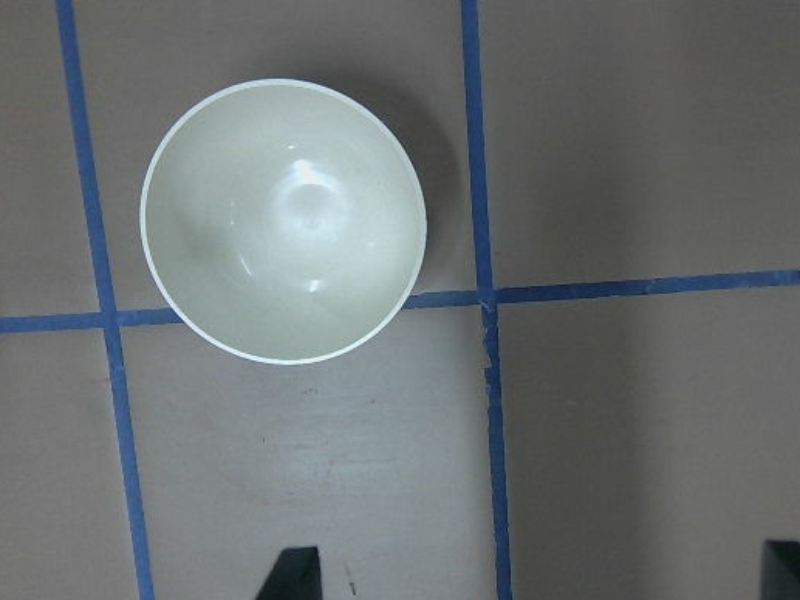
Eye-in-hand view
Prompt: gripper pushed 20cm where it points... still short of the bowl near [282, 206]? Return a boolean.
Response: true

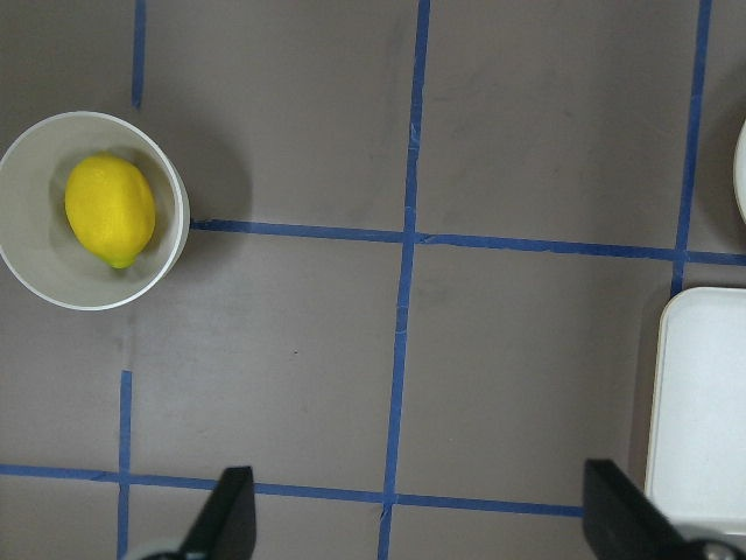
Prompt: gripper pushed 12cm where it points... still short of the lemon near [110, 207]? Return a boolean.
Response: true

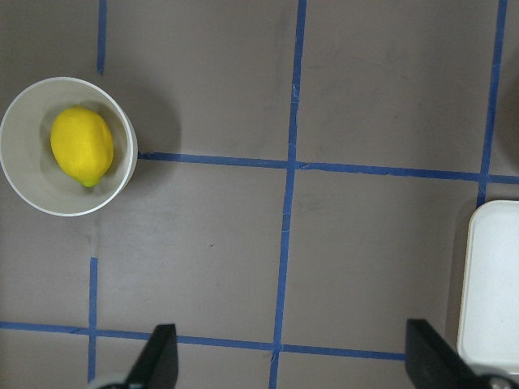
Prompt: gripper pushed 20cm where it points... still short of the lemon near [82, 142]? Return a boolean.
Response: true

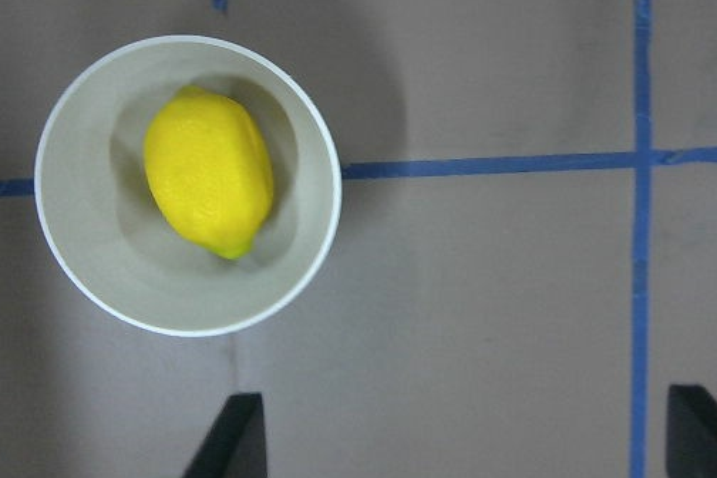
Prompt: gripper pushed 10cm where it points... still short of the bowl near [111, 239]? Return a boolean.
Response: true

